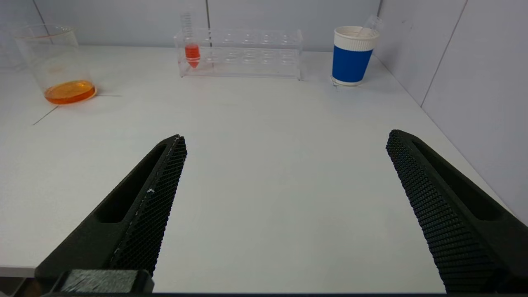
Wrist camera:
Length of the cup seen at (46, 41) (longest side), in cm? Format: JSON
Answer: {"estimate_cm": 14.3}
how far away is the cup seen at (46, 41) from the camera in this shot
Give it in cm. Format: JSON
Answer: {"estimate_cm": 37.2}
